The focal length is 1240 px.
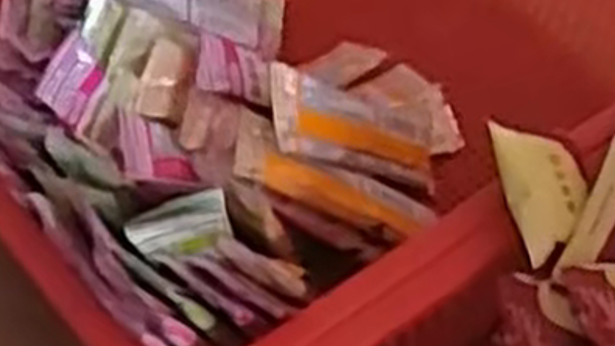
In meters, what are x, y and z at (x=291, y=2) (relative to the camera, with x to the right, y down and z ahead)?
(-0.010, -0.112, 0.811)

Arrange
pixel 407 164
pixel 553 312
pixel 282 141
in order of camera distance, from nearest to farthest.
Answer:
pixel 553 312, pixel 282 141, pixel 407 164

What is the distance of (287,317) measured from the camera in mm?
540

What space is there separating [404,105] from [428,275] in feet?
0.561

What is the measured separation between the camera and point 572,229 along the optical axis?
54.0 cm

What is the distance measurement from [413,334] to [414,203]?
4.32 inches

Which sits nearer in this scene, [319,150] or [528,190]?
[528,190]

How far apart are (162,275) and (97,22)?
0.158m

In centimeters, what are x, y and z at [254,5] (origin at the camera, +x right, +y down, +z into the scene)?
(-3.2, -10.3, 76.4)

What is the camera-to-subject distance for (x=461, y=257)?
56.2 centimetres

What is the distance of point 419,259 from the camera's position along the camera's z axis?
55.7cm

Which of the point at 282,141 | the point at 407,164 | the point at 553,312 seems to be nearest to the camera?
the point at 553,312

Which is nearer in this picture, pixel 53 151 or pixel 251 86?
pixel 53 151

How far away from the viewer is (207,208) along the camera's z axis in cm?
53.2

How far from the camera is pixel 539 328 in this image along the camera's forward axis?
531mm

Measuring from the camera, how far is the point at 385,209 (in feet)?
2.122

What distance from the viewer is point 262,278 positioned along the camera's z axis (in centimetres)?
54.4

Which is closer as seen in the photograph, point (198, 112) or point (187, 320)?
point (187, 320)

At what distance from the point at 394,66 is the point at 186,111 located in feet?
0.576

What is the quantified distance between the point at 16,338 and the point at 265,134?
0.165 metres

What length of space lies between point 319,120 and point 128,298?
0.142 meters

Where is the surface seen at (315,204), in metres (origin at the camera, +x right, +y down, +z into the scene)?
(0.004, 0.016, 0.618)

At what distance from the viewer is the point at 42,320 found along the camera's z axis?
2.115 feet
